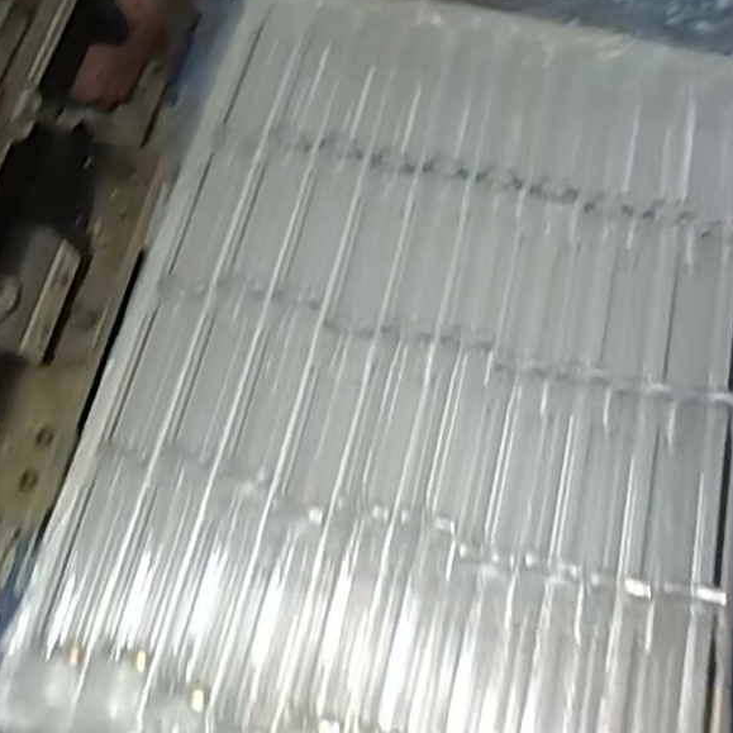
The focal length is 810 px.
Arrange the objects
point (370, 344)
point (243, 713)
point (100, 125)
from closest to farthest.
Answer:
point (243, 713)
point (370, 344)
point (100, 125)

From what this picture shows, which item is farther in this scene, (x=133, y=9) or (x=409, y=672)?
(x=133, y=9)

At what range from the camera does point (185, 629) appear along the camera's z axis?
36.3 cm

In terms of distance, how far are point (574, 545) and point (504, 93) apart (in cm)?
24.0

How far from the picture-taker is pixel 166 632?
1.187 ft

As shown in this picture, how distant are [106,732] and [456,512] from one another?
6.96 inches

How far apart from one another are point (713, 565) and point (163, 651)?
0.244 meters

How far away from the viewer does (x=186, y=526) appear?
0.375m

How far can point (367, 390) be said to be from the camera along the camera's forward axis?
0.387 metres

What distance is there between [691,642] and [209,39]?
1.321ft

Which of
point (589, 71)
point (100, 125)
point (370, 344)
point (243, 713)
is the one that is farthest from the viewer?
point (100, 125)

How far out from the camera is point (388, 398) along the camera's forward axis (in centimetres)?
38.9

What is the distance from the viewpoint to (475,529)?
37.5 centimetres

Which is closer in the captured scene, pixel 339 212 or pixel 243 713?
pixel 243 713

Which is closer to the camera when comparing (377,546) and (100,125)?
(377,546)

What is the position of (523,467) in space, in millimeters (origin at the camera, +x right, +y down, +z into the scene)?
(71, 46, 382)

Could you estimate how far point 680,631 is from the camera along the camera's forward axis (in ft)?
1.181

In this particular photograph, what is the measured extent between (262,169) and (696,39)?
24.8cm

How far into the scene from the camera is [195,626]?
363 millimetres

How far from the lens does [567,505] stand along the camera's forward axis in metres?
0.381

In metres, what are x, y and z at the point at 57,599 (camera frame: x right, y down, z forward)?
(-0.140, 0.104, 0.362)

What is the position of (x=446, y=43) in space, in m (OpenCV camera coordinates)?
(0.044, -0.182, 0.445)

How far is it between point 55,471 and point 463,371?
19.9 centimetres
